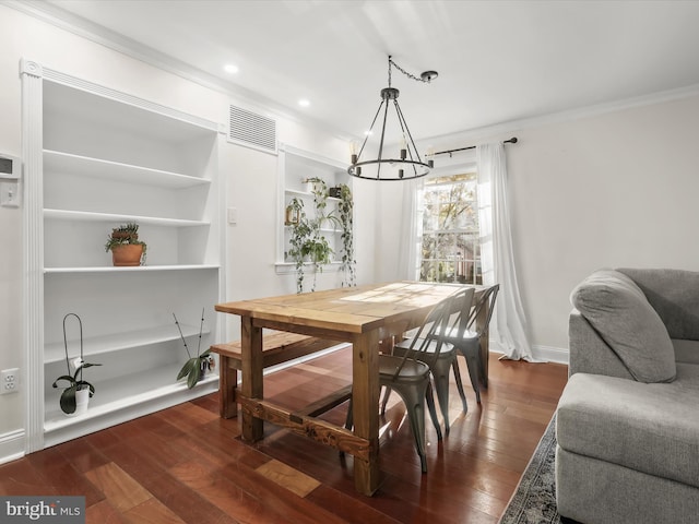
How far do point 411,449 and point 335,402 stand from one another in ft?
1.68

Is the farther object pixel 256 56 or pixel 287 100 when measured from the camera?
pixel 287 100

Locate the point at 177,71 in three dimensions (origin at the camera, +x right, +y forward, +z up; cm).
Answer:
(-131, 282, 146)

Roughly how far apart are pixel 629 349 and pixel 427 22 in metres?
2.18

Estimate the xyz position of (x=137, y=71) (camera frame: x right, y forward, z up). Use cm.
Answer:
(-150, 260, 134)

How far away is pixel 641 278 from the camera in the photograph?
257cm

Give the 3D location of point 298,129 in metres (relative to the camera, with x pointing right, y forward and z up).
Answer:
(-0.54, 3.90, 1.40)

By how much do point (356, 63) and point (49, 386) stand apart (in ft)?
10.6

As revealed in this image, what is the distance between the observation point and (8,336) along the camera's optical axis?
2059 millimetres

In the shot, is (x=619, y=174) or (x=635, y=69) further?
(x=619, y=174)

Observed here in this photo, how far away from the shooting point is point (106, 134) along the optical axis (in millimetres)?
2836

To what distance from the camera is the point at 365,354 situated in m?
1.72

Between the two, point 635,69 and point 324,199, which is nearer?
point 635,69

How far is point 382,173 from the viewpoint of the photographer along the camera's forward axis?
17.0 feet

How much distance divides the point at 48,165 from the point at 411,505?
294 cm

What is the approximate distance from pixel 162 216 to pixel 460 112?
10.0 feet

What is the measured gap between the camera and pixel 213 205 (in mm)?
3084

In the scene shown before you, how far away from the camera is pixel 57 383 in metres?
2.55

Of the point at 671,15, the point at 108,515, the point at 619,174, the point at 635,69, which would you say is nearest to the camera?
the point at 108,515

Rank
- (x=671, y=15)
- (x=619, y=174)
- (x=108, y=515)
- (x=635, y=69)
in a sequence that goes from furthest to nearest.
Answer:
(x=619, y=174) → (x=635, y=69) → (x=671, y=15) → (x=108, y=515)

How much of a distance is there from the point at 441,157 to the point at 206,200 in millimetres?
2871

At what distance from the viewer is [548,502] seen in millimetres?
1602

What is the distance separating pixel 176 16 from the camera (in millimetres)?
2283
